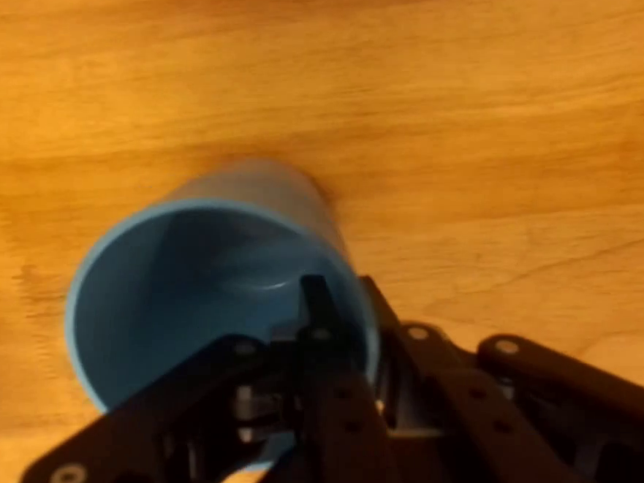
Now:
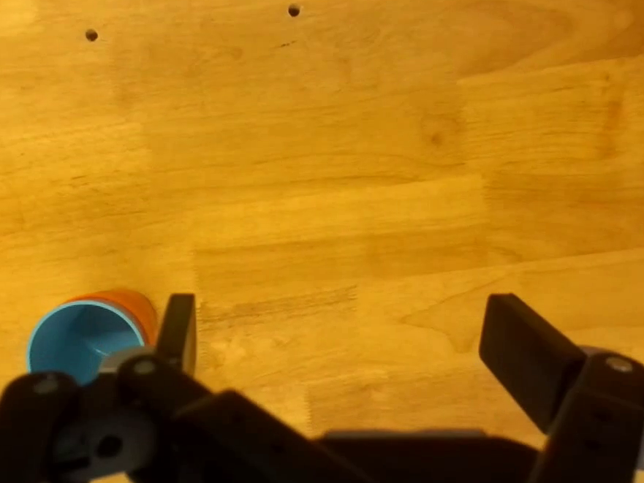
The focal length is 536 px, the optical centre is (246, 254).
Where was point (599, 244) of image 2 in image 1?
out of view
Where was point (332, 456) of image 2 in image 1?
on the gripper
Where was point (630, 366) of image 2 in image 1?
on the gripper
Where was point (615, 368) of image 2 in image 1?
on the gripper
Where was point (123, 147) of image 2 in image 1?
out of view
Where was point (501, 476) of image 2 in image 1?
on the gripper
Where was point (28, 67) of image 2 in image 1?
out of view
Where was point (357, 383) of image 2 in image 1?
hidden
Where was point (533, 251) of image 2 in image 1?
out of view
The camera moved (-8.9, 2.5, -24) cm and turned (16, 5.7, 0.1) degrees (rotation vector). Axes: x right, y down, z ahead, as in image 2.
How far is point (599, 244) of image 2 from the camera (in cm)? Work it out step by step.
Match in image 1: out of view, so can't triangulate
Depth by eye ≈ 43.6 cm
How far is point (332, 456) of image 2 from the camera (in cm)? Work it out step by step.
Match in image 1: it moves with the camera, so can't triangulate
Depth by eye ≈ 7.9 cm
